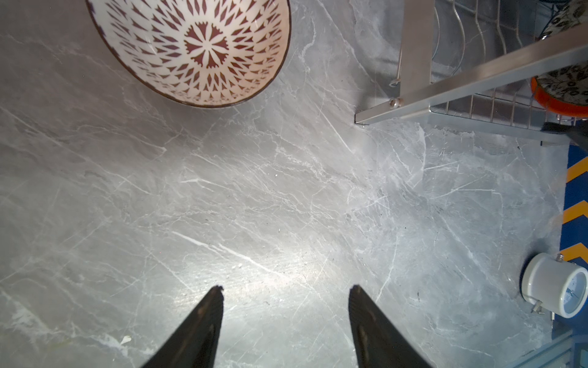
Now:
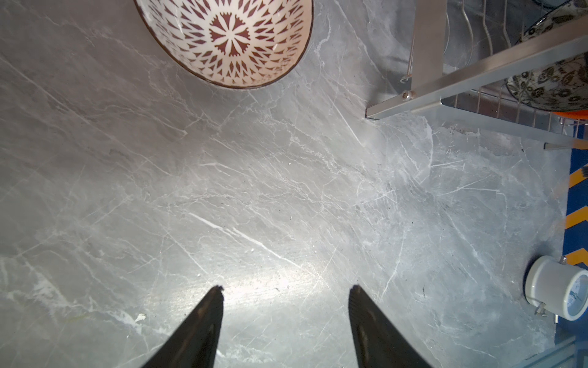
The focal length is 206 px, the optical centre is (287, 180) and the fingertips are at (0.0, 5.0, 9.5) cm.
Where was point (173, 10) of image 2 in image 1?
[142, 24]
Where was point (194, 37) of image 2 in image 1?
[168, 50]
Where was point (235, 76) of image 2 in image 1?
[214, 90]
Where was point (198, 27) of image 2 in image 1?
[172, 39]
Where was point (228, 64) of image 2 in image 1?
[205, 77]
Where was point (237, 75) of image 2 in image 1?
[216, 88]
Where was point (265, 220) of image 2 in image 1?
[252, 234]
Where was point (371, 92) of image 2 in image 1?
[360, 96]
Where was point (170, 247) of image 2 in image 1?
[153, 267]
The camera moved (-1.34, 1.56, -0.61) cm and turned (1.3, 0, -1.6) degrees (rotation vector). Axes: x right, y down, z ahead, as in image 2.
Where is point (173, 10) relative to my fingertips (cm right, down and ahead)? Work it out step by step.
Same point in image 1: (142, 24)
Lens distortion: small
With the camera's turn undone = (142, 24) rotated by (-1.3, 0, 1.6) degrees = (149, 27)
Shift in x = 149 - 173 = -24 px
Pixels from centre = 149 - 287 = -138 px
Depth = (focal length * move right - pixels from centre * move ahead) / shift = (206 * (-1.34) - (-138) * (-0.61)) / (-24) = (-276.04 - 84.18) / (-24) = -360.22 / (-24) = 15.0 cm
Right of the camera: about -8.3 cm
Down from the camera: about -11.6 cm
From the fingertips = (right, down, depth) - fingertips = (-8.3, -11.6, 15.0) - (0.0, 5.0, 9.5) = (-8.3, -16.6, 5.5) cm
Is that point where the fingertips would close? no
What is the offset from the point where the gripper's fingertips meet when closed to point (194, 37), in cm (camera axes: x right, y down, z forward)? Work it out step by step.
Same point in image 1: (168, 50)
Lens distortion: small
With the camera's turn undone = (168, 50) rotated by (-1.3, 0, 1.6) degrees = (173, 53)
Shift in x = 173 - 194 = -21 px
Pixels from centre = 173 - 287 = -114 px
Depth = (focal length * move right - pixels from centre * move ahead) / shift = (206 * (-1.34) - (-114) * (-0.61)) / (-21) = (-276.04 - 69.54) / (-21) = -345.58 / (-21) = 16.5 cm
Right of the camera: about -7.4 cm
Down from the camera: about -10.8 cm
From the fingertips = (right, down, depth) - fingertips = (-7.4, -10.8, 16.5) - (0.0, 5.0, 9.5) = (-7.4, -15.8, 7.0) cm
Is that point where the fingertips would close? no
